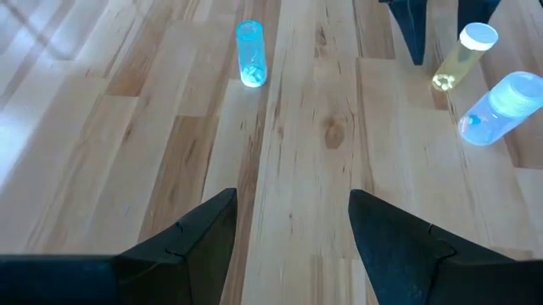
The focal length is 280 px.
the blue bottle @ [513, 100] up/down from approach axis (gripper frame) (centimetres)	2.5 up
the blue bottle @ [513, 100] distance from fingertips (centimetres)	19.6
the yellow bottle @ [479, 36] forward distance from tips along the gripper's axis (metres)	0.146
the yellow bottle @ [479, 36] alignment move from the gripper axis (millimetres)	158 right, 70 up
